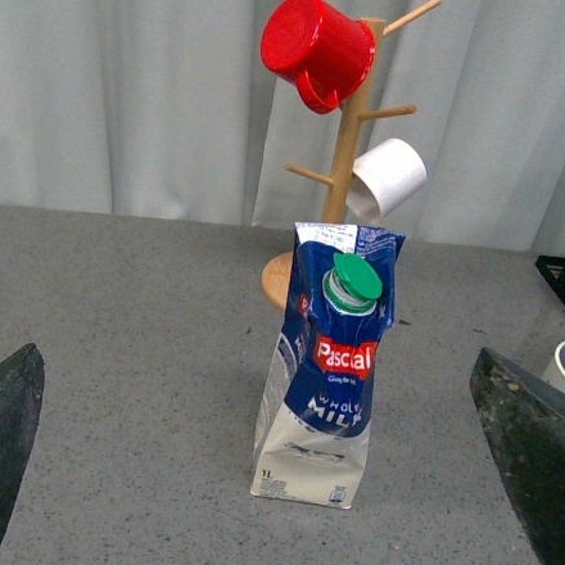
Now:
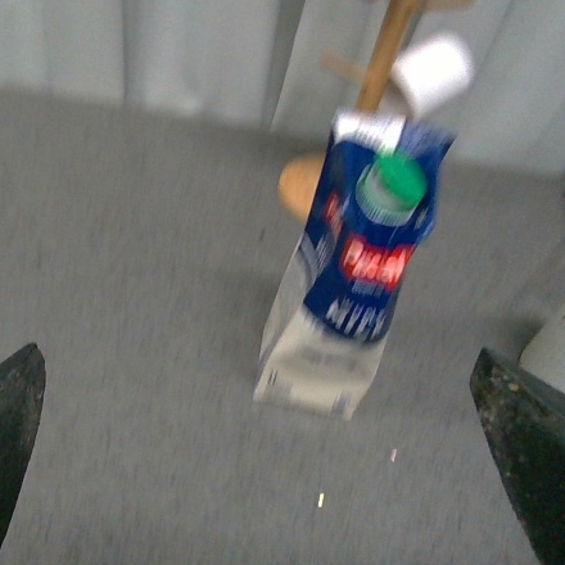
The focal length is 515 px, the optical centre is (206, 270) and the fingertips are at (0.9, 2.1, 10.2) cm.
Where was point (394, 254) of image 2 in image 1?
[362, 348]
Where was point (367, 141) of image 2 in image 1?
[327, 247]
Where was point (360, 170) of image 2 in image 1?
[322, 272]
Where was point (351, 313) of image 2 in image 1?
[330, 406]
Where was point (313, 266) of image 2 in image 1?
[292, 361]
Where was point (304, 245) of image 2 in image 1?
[283, 343]
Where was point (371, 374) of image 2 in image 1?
[361, 464]
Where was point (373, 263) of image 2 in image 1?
[343, 358]
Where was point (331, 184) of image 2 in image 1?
[300, 285]
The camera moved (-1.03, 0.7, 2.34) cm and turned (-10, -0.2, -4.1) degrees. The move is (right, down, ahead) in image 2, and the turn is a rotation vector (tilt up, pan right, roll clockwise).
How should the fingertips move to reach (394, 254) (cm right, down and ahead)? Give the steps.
Same point in image 1: (362, 348)
Lens distortion: small
Without the rotation = (362, 348) rotated by (10, 0.2, 4.1) degrees = (359, 268)
Parallax in x = 359 - 394 = -35 px
Pixels from centre = 359 - 206 = 153 px
Depth = (focal length * move right - pixels from centre * move ahead) / parallax = (515 * (-1.03) - 153 * 2.34) / (-35) = (-530.45 - 358.02) / (-35) = -888.47 / (-35) = 25.4 cm
Right of the camera = (x - centre x) * depth / focal length = (394 - 206) * 25.4 / 515 = 9.3 cm
Down from the camera = (y - centre y) * depth / focal length = (254 - 270) * 25.4 / 515 = -0.8 cm
From the fingertips = (right, down, depth) - fingertips = (9.3, -0.8, 25.4) - (0.9, 2.1, 10.2) = (8.4, -2.9, 15.2) cm
Between the fingers? no
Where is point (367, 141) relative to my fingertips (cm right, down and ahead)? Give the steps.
Same point in image 1: (327, 247)
Lens distortion: small
Without the rotation = (327, 247) rotated by (10, 0.2, 4.1) degrees = (336, 164)
Parallax in x = 336 - 367 = -31 px
Pixels from centre = 336 - 206 = 130 px
Depth = (focal length * move right - pixels from centre * move ahead) / parallax = (515 * (-1.03) - 130 * 2.34) / (-31) = (-530.45 - 304.2) / (-31) = -834.65 / (-31) = 26.9 cm
Right of the camera = (x - centre x) * depth / focal length = (367 - 206) * 26.9 / 515 = 8.4 cm
Down from the camera = (y - centre y) * depth / focal length = (141 - 270) * 26.9 / 515 = -6.7 cm
From the fingertips = (right, down, depth) - fingertips = (8.4, -6.7, 26.9) - (0.9, 2.1, 10.2) = (7.5, -8.8, 16.7) cm
Between the fingers? no
